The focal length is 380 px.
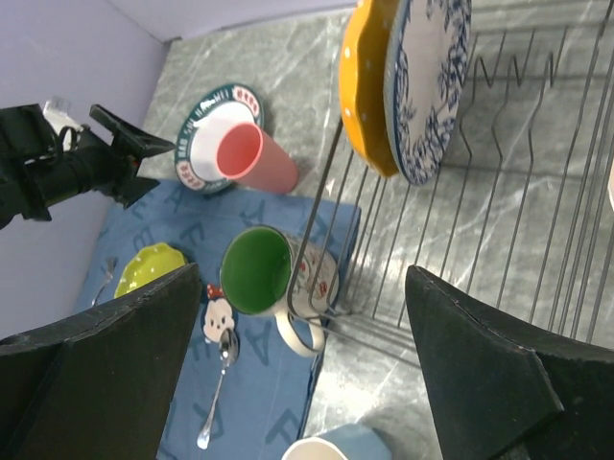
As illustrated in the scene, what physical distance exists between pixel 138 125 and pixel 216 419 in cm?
64.7

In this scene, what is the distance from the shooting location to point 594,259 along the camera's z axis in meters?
0.356

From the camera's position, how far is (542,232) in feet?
1.256

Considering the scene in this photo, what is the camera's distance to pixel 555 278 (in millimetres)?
367

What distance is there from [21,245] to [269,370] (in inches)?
21.39

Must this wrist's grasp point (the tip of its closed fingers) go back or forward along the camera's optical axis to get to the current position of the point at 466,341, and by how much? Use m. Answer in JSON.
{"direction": "back", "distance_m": 0.062}

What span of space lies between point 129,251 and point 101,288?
0.104m

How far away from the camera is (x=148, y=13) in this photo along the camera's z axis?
0.774 metres

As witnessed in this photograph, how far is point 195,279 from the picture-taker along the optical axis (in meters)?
0.145

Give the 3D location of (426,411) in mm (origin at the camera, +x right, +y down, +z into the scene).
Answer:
(119, 195, 396)

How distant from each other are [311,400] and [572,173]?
0.387 metres

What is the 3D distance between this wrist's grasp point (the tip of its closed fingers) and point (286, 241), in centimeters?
25.6

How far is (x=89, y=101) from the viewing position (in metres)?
0.755

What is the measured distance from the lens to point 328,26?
1.981ft

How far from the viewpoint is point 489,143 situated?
0.431 m

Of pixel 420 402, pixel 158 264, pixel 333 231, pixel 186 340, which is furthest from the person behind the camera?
pixel 158 264

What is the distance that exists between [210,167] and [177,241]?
0.462ft

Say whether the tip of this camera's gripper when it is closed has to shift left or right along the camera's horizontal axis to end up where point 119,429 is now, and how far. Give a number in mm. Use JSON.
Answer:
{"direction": "left", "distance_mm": 41}

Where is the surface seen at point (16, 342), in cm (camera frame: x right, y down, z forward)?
(-5.8, 2.3, 7.3)

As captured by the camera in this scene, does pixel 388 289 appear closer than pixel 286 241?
No

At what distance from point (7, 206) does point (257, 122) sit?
0.350 metres

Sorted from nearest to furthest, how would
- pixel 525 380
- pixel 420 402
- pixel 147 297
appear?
pixel 525 380 → pixel 147 297 → pixel 420 402

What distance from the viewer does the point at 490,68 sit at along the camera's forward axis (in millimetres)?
452

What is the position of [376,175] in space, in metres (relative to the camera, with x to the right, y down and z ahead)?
(0.082, -0.068, 0.495)

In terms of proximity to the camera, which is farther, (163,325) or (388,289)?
(388,289)

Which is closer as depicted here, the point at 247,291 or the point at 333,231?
the point at 247,291

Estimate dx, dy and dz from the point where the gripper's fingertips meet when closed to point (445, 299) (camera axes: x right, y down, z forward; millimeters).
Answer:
(42, 1, -45)
